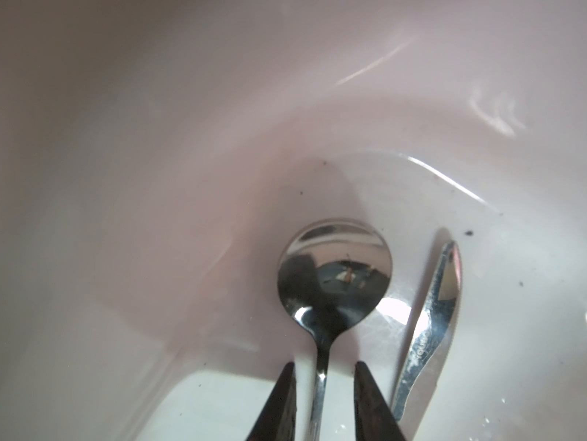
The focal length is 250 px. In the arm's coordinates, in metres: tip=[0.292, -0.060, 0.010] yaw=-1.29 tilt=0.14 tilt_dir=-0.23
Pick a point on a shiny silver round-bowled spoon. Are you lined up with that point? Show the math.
Shiny silver round-bowled spoon: at (333, 275)
Where the gripper would land: (324, 372)
Error right in the image ~ 0.003 m
Error up in the image ~ 0.040 m
Image right, in the arm's axes = (cos(yaw), sin(yaw)) = (cos(-1.29), sin(-1.29)) = (0.277, -0.961)
Image up, in the arm's axes = (-sin(yaw), cos(yaw)) = (0.961, 0.277)
Move = error right * image right + error up * image up = 0.003 * (0.277, -0.961) + 0.040 * (0.961, 0.277) = (0.039, 0.008) m
New position = tip + move = (0.292, -0.060) + (0.039, 0.008) = (0.331, -0.052) m
Distance to move = sqrt(0.039**2 + 0.008**2) = 0.040 m
Lined up (within 0.02 m)? 0.040 >= 0.02, so no
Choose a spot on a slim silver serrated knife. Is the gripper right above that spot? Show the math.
Slim silver serrated knife: at (438, 305)
Where the gripper would land: (324, 372)
Error right in the image ~ 0.041 m
Error up in the image ~ 0.026 m
Image right, in the arm's axes = (cos(yaw), sin(yaw)) = (cos(-1.29), sin(-1.29)) = (0.277, -0.961)
Image up, in the arm's axes = (-sin(yaw), cos(yaw)) = (0.961, 0.277)
Move = error right * image right + error up * image up = 0.041 * (0.277, -0.961) + 0.026 * (0.961, 0.277) = (0.036, -0.032) m
New position = tip + move = (0.292, -0.060) + (0.036, -0.032) = (0.328, -0.092) m
Distance to move = sqrt(0.036**2 + (-0.032)**2) = 0.048 m
Lined up (within 0.02 m)? 0.048 >= 0.02, so no
